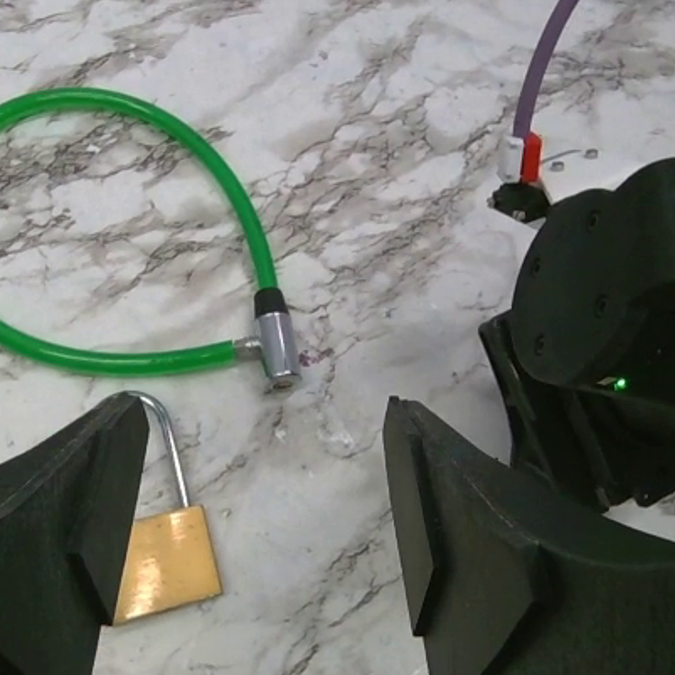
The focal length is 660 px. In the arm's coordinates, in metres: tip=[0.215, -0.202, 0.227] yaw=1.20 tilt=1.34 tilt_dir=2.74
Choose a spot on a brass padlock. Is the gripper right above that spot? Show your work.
Brass padlock: at (167, 561)
Where the gripper would land: (229, 551)
Error right in the picture ≈ -0.031 m
Error up in the picture ≈ -0.007 m
Picture right, in the arm's axes = (cos(yaw), sin(yaw)) = (cos(1.20), sin(1.20)) = (0.362, 0.932)
Picture up, in the arm's axes = (-sin(yaw), cos(yaw)) = (-0.932, 0.362)
Move = error right × picture right + error up × picture up = -0.031 × (0.362, 0.932) + (-0.007) × (-0.932, 0.362) = (-0.005, -0.031) m
New position = tip + move = (0.215, -0.202) + (-0.005, -0.031) = (0.210, -0.233) m
Distance to move = √((-0.005)² + (-0.031)²) = 0.031 m
Lined up (within 0.02 m)? 0.031 ≥ 0.02, so no
